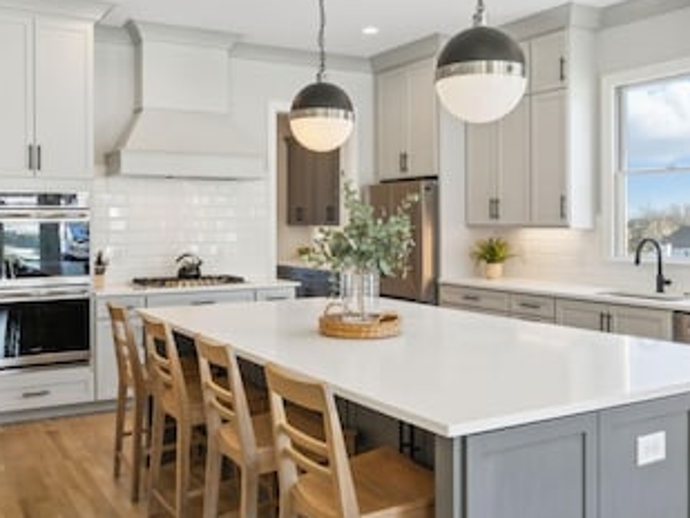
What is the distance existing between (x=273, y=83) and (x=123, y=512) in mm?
3915

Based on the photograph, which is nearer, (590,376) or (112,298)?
(590,376)

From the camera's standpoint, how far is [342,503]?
1.94m

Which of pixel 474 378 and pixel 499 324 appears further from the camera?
pixel 499 324

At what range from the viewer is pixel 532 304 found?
517 centimetres

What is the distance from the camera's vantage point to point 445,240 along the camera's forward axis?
6.05m

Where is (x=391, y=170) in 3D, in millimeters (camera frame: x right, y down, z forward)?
(408, -790, 6509)

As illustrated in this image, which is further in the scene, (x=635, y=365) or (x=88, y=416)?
(x=88, y=416)

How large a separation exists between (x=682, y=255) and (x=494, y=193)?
1492 mm

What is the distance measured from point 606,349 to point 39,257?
143 inches

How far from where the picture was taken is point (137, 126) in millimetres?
5343

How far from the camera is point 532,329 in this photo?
323 cm

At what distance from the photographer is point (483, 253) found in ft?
19.5

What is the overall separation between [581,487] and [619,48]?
13.2ft

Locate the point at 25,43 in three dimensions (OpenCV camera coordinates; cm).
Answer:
(-212, -143, 470)

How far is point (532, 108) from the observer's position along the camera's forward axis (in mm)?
5555

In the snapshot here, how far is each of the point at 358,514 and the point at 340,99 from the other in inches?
84.5

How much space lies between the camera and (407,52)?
6197 mm

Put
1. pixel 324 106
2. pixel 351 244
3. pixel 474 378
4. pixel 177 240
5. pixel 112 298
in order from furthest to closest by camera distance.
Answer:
pixel 177 240
pixel 112 298
pixel 324 106
pixel 351 244
pixel 474 378

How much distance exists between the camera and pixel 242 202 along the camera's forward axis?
6.08 meters

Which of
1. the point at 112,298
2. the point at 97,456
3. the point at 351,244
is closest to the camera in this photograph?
the point at 351,244

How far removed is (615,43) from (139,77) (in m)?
3.51

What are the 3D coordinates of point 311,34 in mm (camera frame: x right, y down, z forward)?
(-271, -1795, 5767)
